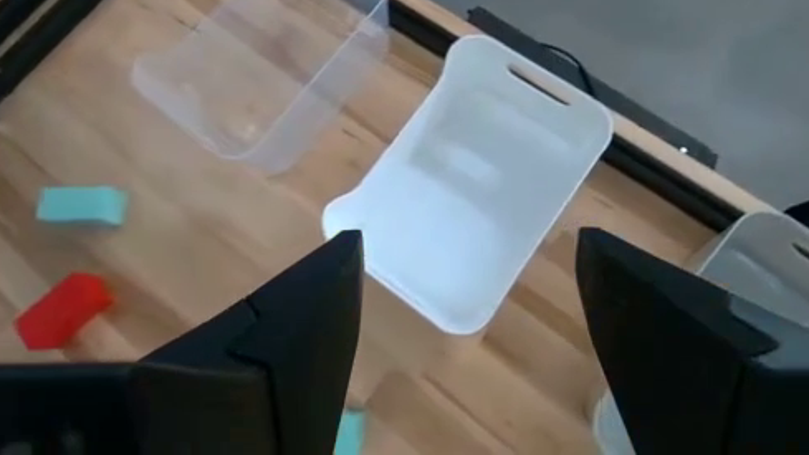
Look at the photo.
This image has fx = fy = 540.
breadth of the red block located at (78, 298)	4 cm
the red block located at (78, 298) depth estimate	44 cm
